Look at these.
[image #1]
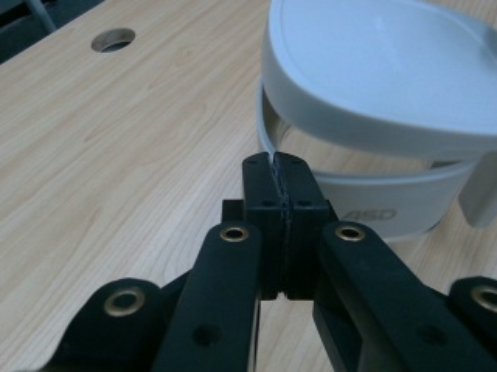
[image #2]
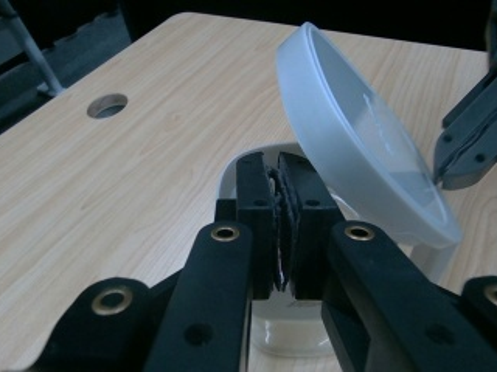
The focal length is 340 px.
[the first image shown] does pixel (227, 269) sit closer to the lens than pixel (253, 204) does yes
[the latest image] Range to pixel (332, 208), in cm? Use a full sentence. From the lens, pixel (332, 208) is about 8.2 cm away.
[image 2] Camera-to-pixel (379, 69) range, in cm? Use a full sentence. Along the camera's viewing axis, pixel (379, 69) is 38.3 cm out.
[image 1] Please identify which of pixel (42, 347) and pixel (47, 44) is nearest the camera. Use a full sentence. Looking at pixel (42, 347) and pixel (47, 44), the camera sits closer to pixel (42, 347).
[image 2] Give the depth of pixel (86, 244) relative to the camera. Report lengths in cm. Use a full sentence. Pixel (86, 244) has a depth from the camera of 27.0 cm.
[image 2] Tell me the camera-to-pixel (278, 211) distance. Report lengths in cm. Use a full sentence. The camera is separated from pixel (278, 211) by 9.6 cm.
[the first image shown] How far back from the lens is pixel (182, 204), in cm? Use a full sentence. Looking through the camera, pixel (182, 204) is about 22.8 cm away.
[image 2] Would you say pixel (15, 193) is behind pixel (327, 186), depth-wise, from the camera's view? yes
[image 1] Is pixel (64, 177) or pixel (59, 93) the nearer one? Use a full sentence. Pixel (64, 177) and pixel (59, 93) differ in depth, and the closer of them is pixel (64, 177).
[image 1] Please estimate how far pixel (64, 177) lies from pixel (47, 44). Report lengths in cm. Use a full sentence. From pixel (64, 177) to pixel (47, 44) it is 21.4 cm.
